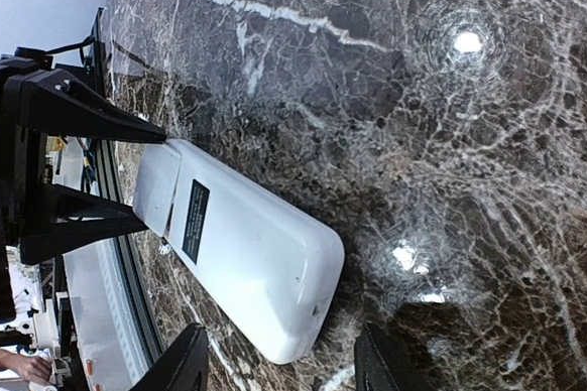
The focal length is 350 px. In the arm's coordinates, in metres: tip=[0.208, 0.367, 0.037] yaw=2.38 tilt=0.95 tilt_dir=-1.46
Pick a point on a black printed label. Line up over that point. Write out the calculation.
Black printed label: at (198, 204)
Going straight down, the gripper lands at: (311, 329)
Error right in the image: about -0.065 m
Error up in the image: about 0.040 m
Image right, in the arm's axes = (cos(yaw), sin(yaw)) = (cos(2.38), sin(2.38)) = (-0.724, 0.690)
Image up, in the arm's axes = (-sin(yaw), cos(yaw)) = (-0.690, -0.724)
Move = error right * image right + error up * image up = -0.065 * (-0.724, 0.690) + 0.040 * (-0.690, -0.724) = (0.019, -0.074) m
New position = tip + move = (0.208, 0.367) + (0.019, -0.074) = (0.227, 0.293) m
Distance to move = sqrt(0.019^2 + (-0.074)^2) = 0.076 m
Lined up already (within 0.02 m)? 0.076 >= 0.02, so no
